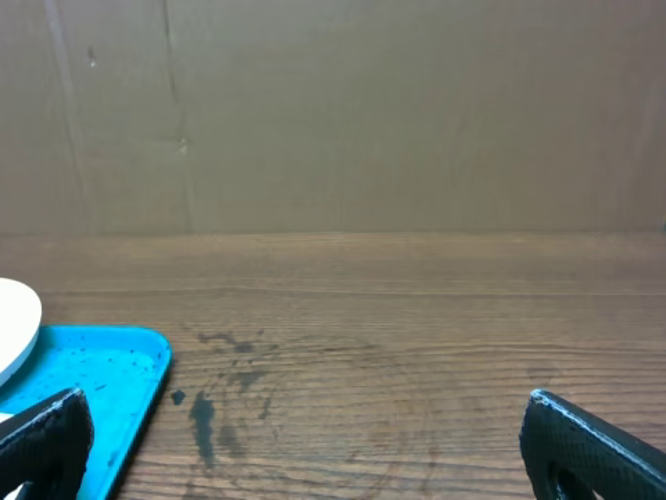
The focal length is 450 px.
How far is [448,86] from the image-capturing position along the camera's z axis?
1.801ft

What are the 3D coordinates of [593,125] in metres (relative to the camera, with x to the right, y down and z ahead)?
(0.321, -0.154, 0.573)

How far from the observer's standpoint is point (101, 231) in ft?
2.04

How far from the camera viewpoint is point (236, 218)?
617mm

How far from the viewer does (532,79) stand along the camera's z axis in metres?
0.55

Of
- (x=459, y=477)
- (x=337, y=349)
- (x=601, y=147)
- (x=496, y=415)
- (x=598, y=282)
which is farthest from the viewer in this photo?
(x=601, y=147)

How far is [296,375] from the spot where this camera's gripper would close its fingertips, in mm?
281

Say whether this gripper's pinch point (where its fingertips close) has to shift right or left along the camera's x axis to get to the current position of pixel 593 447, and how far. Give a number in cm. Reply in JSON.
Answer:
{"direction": "right", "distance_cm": 4.8}

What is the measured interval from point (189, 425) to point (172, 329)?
4.93 inches

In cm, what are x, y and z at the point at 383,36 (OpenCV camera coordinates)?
(5.8, -24.7, 52.3)

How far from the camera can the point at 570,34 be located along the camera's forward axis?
20.73 inches

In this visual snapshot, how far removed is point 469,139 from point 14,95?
578 millimetres

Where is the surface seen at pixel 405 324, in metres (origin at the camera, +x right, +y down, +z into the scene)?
(0.068, 0.070, 0.433)

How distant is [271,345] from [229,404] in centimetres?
7.6

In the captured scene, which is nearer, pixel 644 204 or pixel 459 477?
pixel 459 477

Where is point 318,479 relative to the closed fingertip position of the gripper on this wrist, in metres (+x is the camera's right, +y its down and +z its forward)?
(-0.003, 0.110, 0.187)

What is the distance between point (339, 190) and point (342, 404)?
0.33 m

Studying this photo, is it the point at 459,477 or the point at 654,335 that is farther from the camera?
the point at 654,335

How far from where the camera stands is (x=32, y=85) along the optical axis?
53.4 cm

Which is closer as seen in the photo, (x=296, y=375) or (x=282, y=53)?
(x=296, y=375)

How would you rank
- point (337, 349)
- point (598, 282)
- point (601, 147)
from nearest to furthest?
point (337, 349), point (598, 282), point (601, 147)

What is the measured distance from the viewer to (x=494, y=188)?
60.6 centimetres

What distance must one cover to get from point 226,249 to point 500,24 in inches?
16.53

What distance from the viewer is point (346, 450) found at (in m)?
0.30

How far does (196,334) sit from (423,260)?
282 millimetres

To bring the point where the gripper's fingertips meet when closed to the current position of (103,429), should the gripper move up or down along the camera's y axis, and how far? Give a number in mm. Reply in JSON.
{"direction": "down", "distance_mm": 93}

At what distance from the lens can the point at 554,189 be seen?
0.61m
